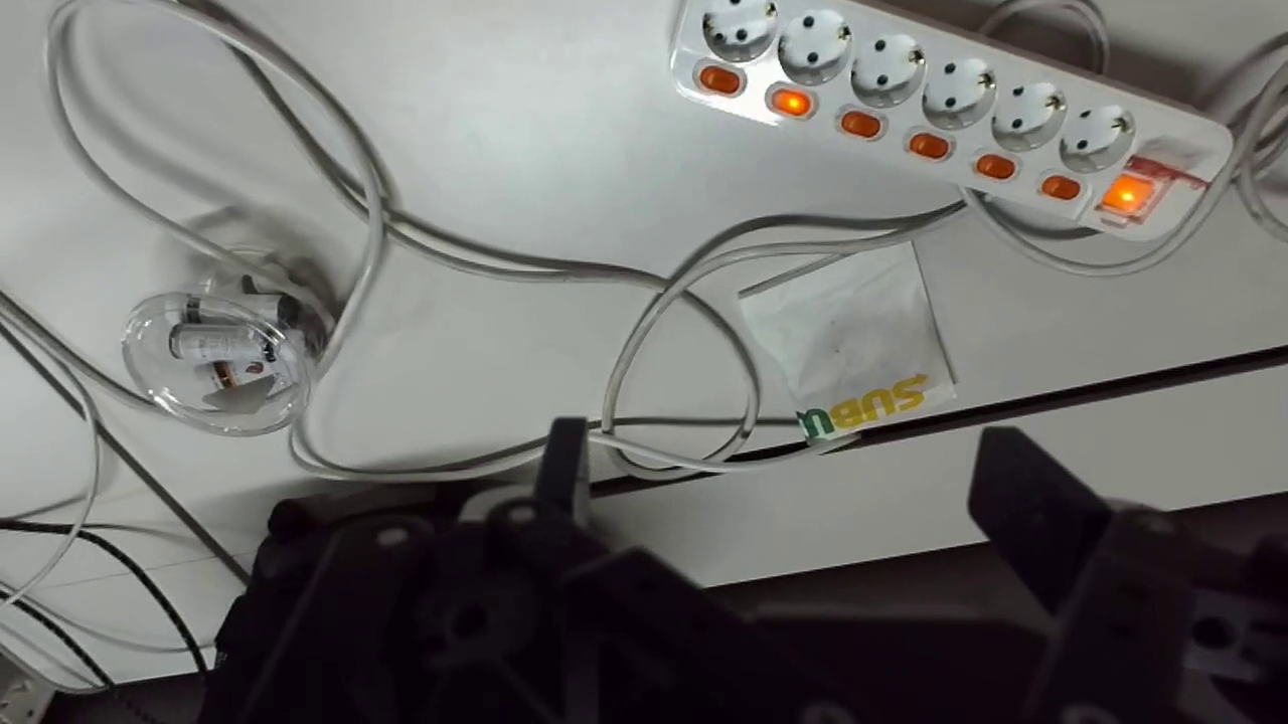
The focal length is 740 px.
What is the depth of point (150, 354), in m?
0.500
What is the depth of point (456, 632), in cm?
11.4
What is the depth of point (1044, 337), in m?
0.558
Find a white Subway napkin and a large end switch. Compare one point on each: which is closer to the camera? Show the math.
White Subway napkin: at (846, 337), depth ≈ 55.0 cm
Large end switch: at (1128, 194), depth ≈ 43.5 cm
Compare the depths: 43.5 < 55.0
Closer: large end switch
